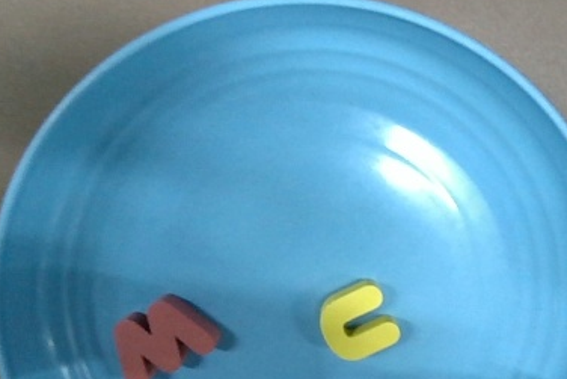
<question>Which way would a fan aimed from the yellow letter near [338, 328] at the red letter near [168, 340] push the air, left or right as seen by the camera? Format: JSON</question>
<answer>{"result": "left"}</answer>
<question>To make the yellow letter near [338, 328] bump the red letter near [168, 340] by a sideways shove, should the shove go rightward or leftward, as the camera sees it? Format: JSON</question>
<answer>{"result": "leftward"}</answer>
